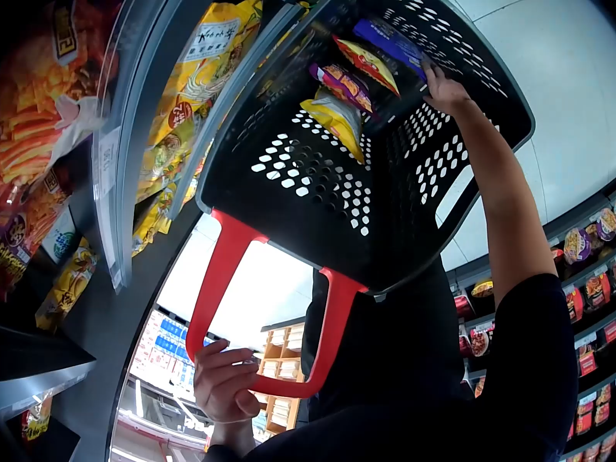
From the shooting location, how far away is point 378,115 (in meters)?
0.698

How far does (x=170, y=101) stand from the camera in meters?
0.215

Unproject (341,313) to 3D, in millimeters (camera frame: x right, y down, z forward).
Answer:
(58, 143, 392)

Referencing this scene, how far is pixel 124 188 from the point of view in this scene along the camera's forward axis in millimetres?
228

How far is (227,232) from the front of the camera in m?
0.348

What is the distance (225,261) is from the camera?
328 mm

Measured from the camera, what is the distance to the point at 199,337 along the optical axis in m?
0.271

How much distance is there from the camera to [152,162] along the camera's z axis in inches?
12.85

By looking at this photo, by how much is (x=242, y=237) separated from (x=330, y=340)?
0.219 m

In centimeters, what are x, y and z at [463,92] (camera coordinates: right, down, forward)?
(30.2, -28.1, 33.2)

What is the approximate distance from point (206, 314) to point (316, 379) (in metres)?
0.196

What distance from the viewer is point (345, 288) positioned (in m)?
0.413

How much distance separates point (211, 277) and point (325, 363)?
223 millimetres

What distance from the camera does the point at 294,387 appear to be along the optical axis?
0.287 metres

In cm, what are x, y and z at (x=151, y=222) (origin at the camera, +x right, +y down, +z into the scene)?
(-42.8, -2.8, 54.2)
